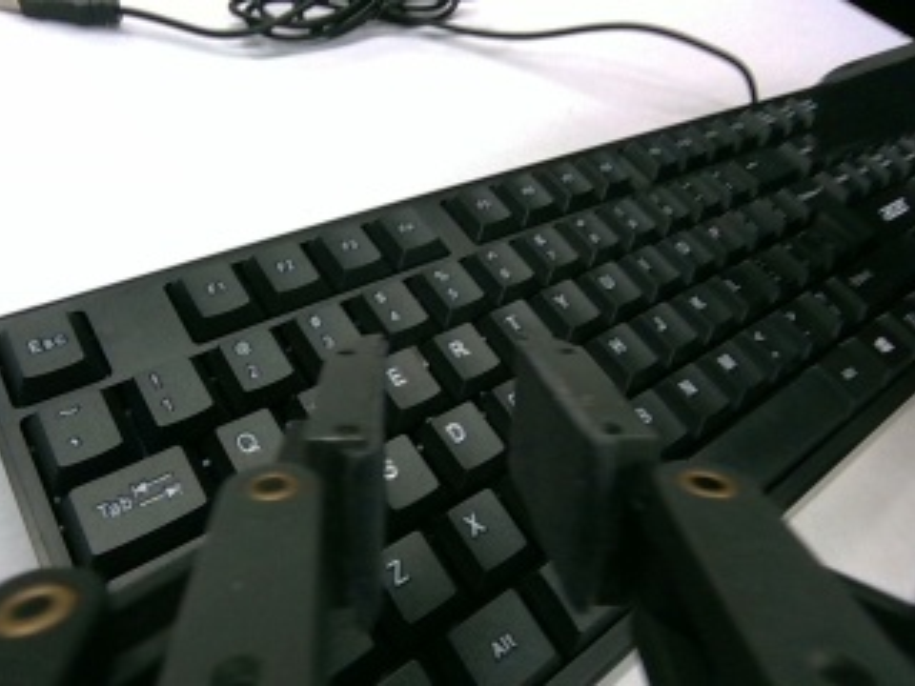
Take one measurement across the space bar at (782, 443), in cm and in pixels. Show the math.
Real size ≈ 1.6 cm
Edges: (758, 410), (797, 462)
Size in the image = √((797 - 758)² + (462 - 410)²) = 65 px
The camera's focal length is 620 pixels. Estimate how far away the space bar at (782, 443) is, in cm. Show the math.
Depth = focal length × real size / size in the image = 620 × 1.6 / 65 = 15.3 cm
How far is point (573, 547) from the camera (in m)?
0.076
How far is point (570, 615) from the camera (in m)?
0.124
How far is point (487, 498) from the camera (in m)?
0.133
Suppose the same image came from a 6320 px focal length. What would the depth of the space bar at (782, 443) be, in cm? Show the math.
Depth = focal length × real size / size in the image = 6320 × 1.6 / 65 = 155.6 cm
